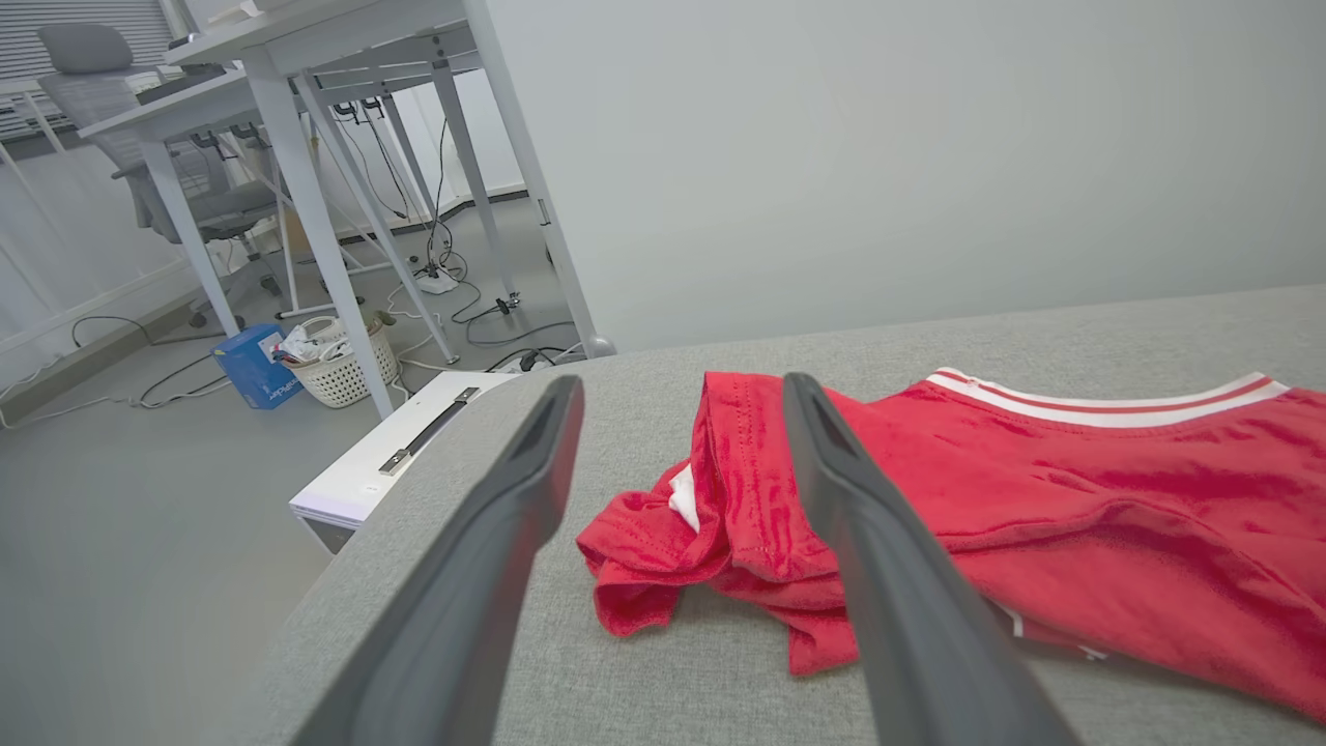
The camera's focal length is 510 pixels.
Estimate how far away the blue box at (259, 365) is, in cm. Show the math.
Physical size ≈ 20.7 cm
Opposite edges: (241, 332), (280, 403)
Size in the image = √((280 − 241)² + (403 − 332)²) = 81 px
Depth = focal length × physical size / size in the image = 510 × 20.7 / 81 = 130.3 cm
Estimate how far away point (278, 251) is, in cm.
214.4
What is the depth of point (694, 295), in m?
0.670
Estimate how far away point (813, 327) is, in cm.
65.4
